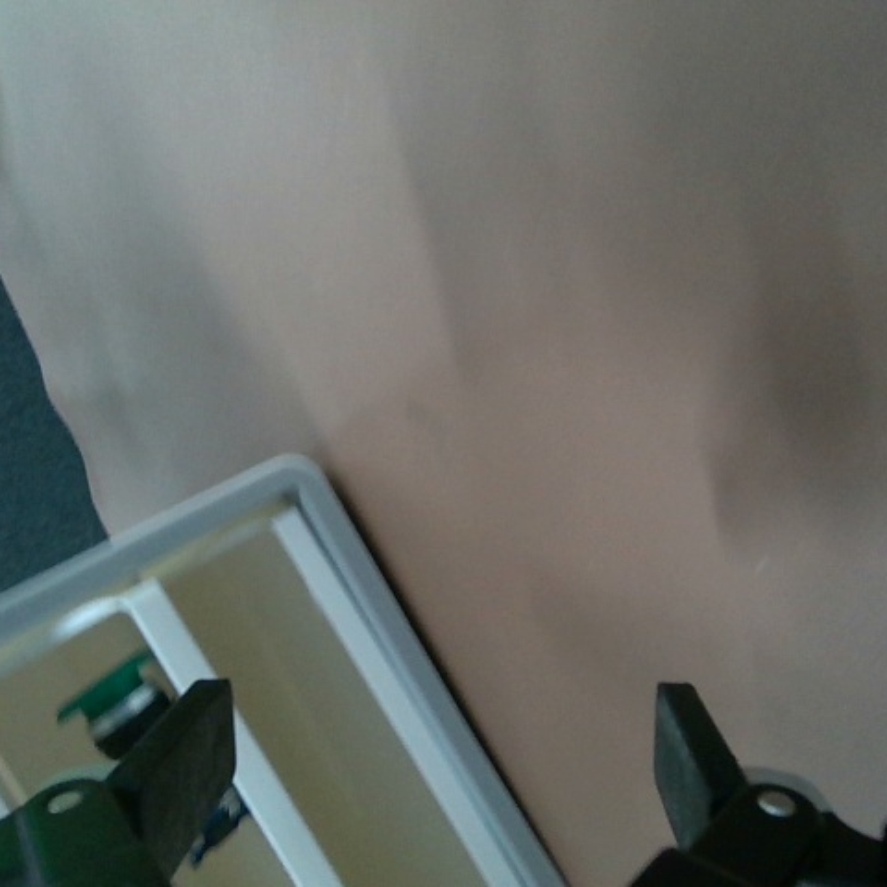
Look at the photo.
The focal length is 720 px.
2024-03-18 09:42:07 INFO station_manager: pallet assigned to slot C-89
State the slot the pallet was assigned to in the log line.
Slot C-89
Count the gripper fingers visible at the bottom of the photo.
There are two gripper fingers.
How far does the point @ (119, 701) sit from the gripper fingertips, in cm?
17.4cm
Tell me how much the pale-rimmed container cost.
I can't tell what it cost from a photo.
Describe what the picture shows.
A gripper's two dark fingers reach over a wrinkled pinkish-beige surface and the corner of a pale-rimmed container with white dividers and a green-topped object inside, with a dark blue-grey patch at the left edge.
